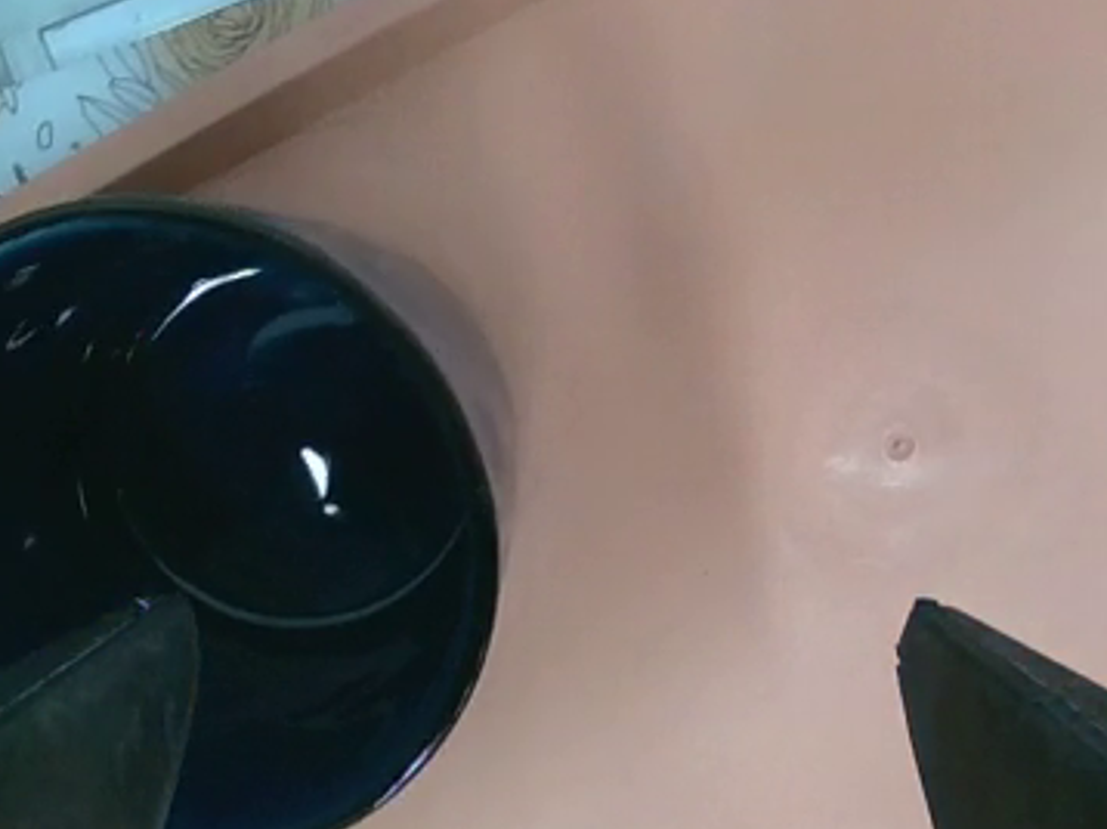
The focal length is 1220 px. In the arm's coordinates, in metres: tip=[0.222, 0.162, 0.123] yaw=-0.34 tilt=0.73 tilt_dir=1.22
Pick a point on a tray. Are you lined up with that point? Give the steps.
Tray: pixel (1080, 199)
Spot straight below the gripper: (550, 506)
Gap right in the image ≈ 0.101 m
Gap up in the image ≈ 0.061 m
Image right, in the arm's axes = (cos(yaw), sin(yaw)) = (cos(-0.34), sin(-0.34)) = (0.943, -0.333)
Image up, in the arm's axes = (-sin(yaw), cos(yaw)) = (0.333, 0.943)
Move = gap right * image right + gap up * image up = 0.101 * (0.943, -0.333) + 0.061 * (0.333, 0.943) = (0.116, 0.024) m
Goal = tip + move = (0.222, 0.162) + (0.116, 0.024) = (0.338, 0.186) m
Distance to move = sqrt(0.116^2 + 0.024^2) = 0.118 m
Lined up (within 0.02 m)? 0.118 >= 0.02, so no
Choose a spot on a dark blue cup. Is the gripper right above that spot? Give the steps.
Dark blue cup: pixel (217, 481)
Spot straight below the gripper: (550, 506)
Gap right in the image ≈ -0.067 m
Gap up in the image ≈ 0.005 m
Image right, in the arm's axes = (cos(yaw), sin(yaw)) = (cos(-0.34), sin(-0.34)) = (0.943, -0.333)
Image up, in the arm's axes = (-sin(yaw), cos(yaw)) = (0.333, 0.943)
Move = gap right * image right + gap up * image up = -0.067 * (0.943, -0.333) + 0.005 * (0.333, 0.943) = (-0.062, 0.027) m
Goal = tip + move = (0.222, 0.162) + (-0.062, 0.027) = (0.160, 0.189) m
Distance to move = sqrt((-0.062)^2 + 0.027^2) = 0.068 m
Lined up (within 0.02 m)? 0.068 >= 0.02, so no
